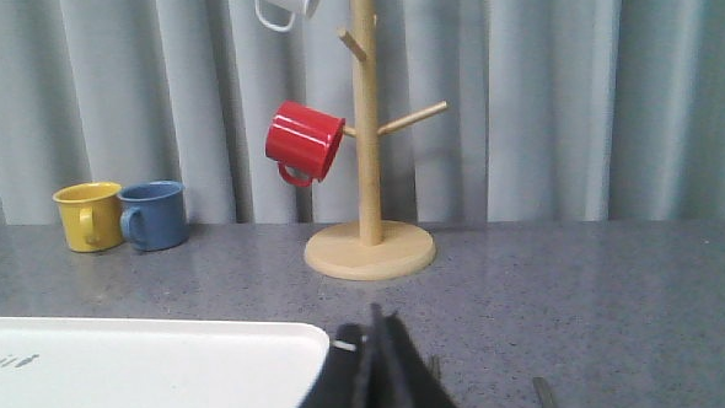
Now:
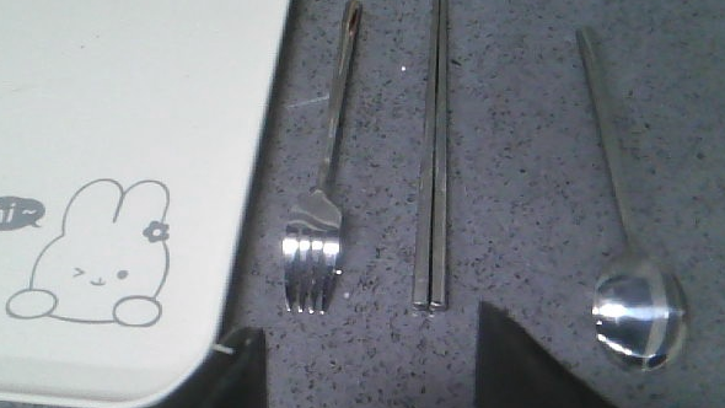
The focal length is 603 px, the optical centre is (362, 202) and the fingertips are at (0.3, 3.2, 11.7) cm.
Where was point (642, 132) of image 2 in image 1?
out of view
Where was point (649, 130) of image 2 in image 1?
out of view
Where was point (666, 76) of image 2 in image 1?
out of view
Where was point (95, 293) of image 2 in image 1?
out of view
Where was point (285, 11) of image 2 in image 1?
[323, 362]
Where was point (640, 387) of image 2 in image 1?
out of view
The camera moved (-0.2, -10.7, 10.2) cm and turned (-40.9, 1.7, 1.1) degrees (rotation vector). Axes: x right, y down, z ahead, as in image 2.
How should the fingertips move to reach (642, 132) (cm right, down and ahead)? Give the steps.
Match in image 1: out of view, so can't triangulate
Estimated depth ≈ 29.1 cm
Right of the camera = (x − centre x) × depth ÷ focal length = (642 − 362) × 29.1 ÷ 603 = 13.5 cm
Down from the camera = (y − centre y) × depth ÷ focal length = (132 − 202) × 29.1 ÷ 603 = -3.4 cm
From the fingertips = (right, down, depth) − fingertips = (13.5, -3.4, 29.1) − (0.3, 3.2, 11.7) = (13.2, -6.6, 17.4) cm
If I closed now, would that point be between the fingertips? no
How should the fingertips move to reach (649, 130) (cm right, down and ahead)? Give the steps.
Match in image 1: out of view, so can't triangulate
Estimated depth ≈ 29.1 cm
Right of the camera ≈ 13.7 cm
Down from the camera ≈ -3.4 cm
From the fingertips = (right, down, depth) − fingertips = (13.7, -3.4, 29.1) − (0.3, 3.2, 11.7) = (13.4, -6.6, 17.4) cm
If I closed now, would that point be between the fingertips? no
